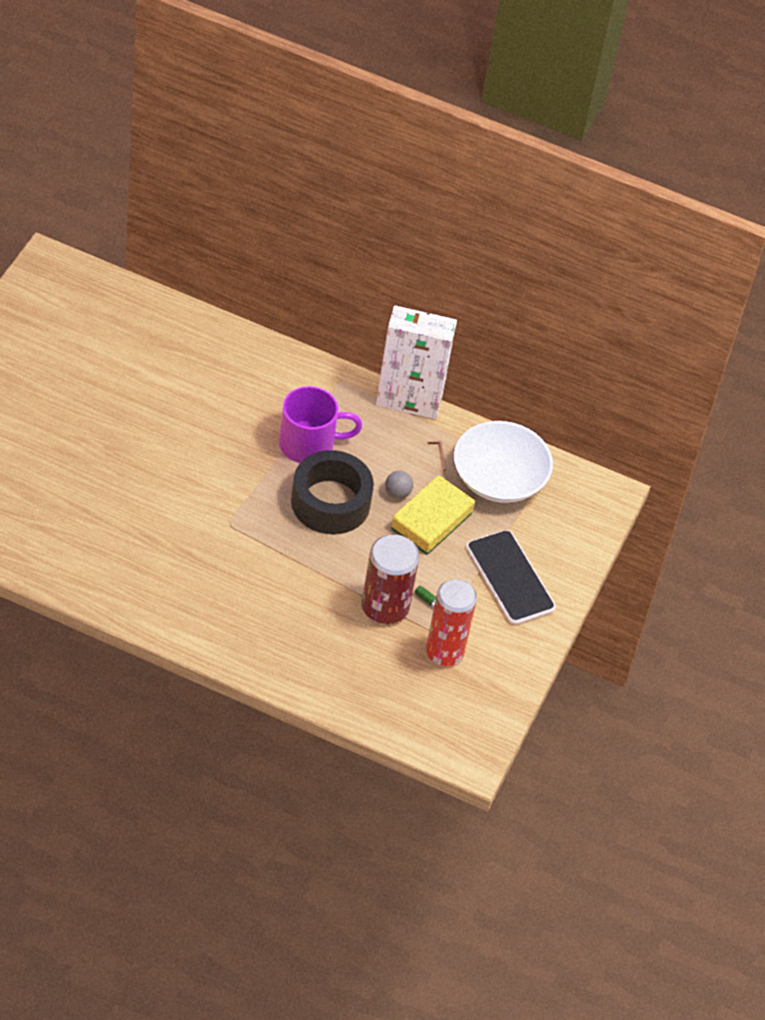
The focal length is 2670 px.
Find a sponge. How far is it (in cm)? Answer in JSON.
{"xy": [432, 514], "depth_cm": 367.9}
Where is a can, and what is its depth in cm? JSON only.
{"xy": [389, 579], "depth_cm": 350.7}
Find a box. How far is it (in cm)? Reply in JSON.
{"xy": [415, 362], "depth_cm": 373.6}
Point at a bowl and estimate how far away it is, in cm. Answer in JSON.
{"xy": [503, 461], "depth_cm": 378.2}
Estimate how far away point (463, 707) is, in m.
3.53
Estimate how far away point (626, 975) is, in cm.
437.6
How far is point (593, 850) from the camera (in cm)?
451.6
